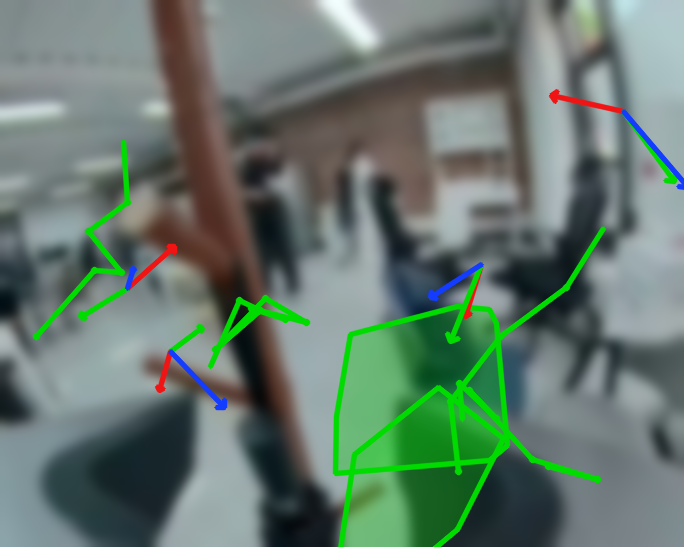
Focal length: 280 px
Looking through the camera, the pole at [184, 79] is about 0.4 ft away.
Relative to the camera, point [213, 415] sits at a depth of 5.2 ft.
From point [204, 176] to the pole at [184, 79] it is 0.2 ft.
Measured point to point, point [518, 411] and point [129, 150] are 22.5 ft apart.
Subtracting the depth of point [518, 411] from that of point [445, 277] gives 2.9 ft.
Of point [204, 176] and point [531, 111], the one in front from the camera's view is point [204, 176].
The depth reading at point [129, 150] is 14.8 ft.
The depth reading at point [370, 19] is 8.5 ft.
